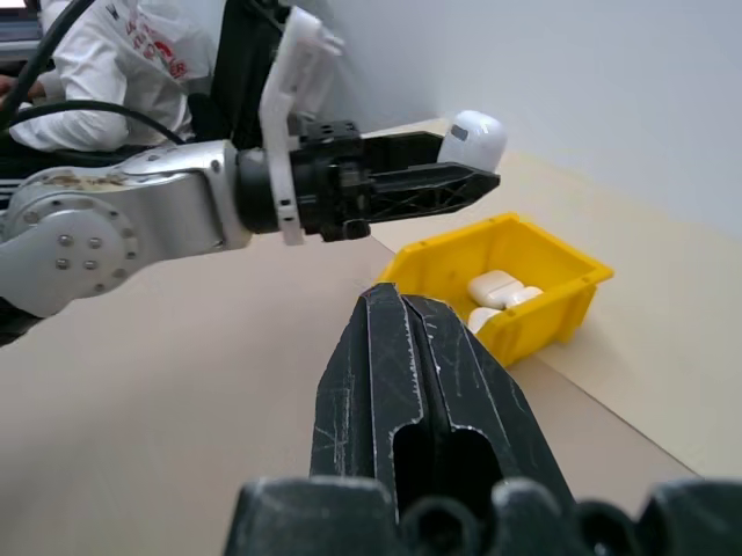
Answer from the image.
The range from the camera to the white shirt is 1.039 metres.
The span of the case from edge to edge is 0.033 metres.
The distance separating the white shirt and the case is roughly 1.107 metres.
